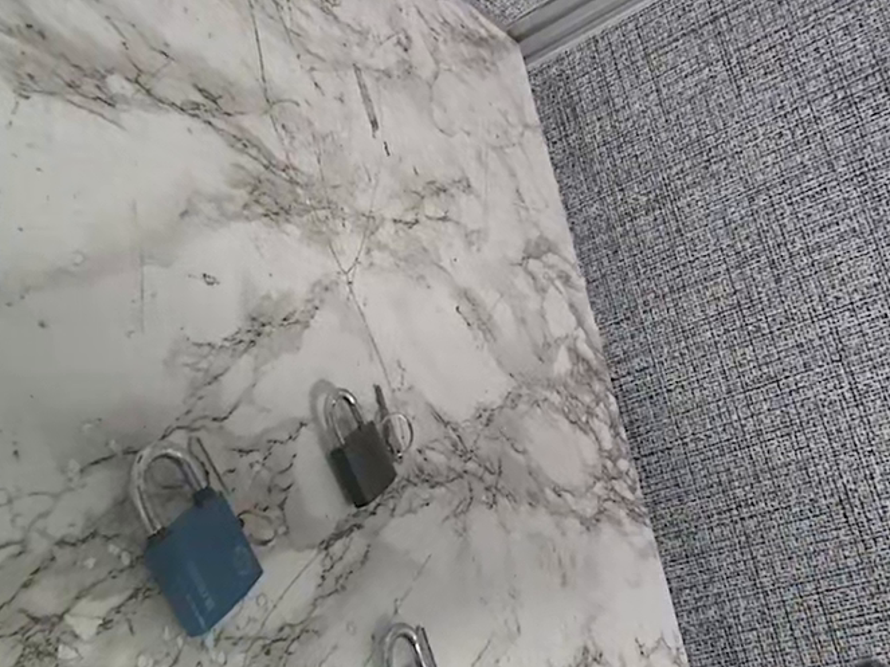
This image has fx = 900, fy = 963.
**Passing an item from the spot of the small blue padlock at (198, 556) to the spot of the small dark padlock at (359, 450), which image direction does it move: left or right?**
right

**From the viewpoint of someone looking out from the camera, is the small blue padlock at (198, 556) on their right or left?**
left

